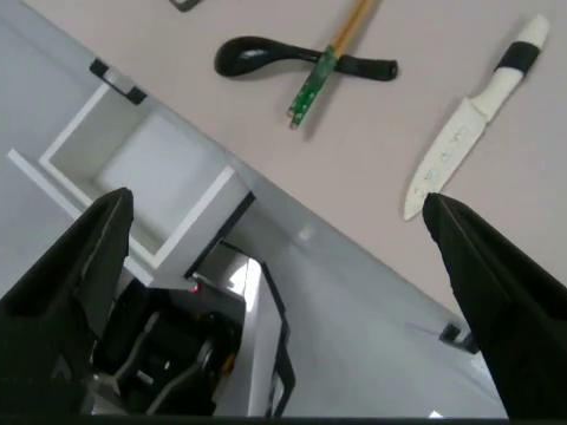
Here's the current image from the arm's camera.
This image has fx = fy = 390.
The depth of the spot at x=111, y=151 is 81.1 centimeters.
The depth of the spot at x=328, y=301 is 105.7 centimeters.
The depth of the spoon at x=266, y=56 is 34.1 centimeters.
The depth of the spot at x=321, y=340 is 104.5 centimeters.
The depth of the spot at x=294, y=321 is 106.2 centimeters.
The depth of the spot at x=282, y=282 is 108.3 centimeters.
